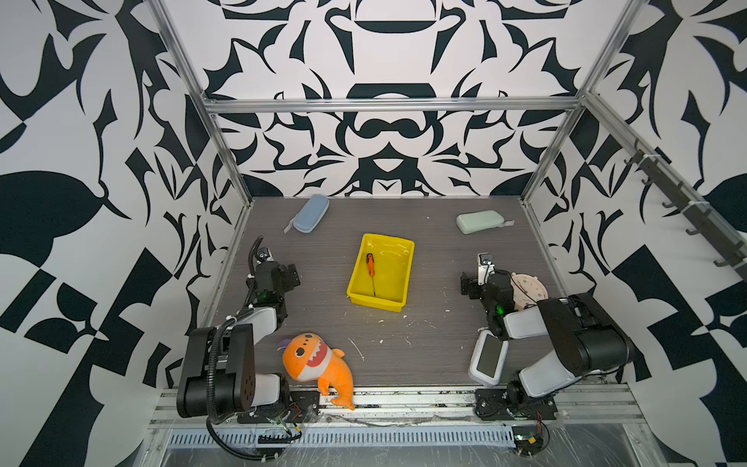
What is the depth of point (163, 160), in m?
0.780
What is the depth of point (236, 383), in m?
0.431
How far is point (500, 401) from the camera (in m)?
0.754
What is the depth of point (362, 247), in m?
0.991
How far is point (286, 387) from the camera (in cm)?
68.6
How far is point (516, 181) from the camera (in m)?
1.214
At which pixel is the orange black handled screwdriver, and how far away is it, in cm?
(370, 257), 102.1 cm
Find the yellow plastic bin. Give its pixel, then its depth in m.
(393, 257), 1.047 m
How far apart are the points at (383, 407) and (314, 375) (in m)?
0.198
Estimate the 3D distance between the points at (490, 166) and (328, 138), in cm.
64.2
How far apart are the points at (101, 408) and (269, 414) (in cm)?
33.2
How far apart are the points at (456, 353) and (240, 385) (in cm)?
59.4
